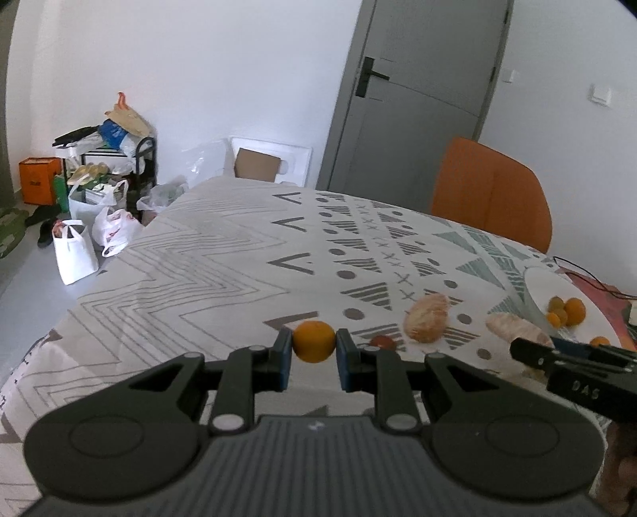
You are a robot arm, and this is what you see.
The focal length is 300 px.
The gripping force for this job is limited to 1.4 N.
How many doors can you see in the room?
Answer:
There is one door.
Looking at this photo, what's the depth of the spot at pixel (178, 206)? No need to be exact.
Answer:
348 millimeters
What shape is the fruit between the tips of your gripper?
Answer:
It is round, like a ball.
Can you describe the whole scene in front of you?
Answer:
A table covered with a patterned cloth fills much of the view, with some fruit and a white plate on it. Behind it are an orange-brown chair, a grey door and white walls. Bags and other household items are piled on the left side of the room.
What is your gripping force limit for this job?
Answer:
1.4 N
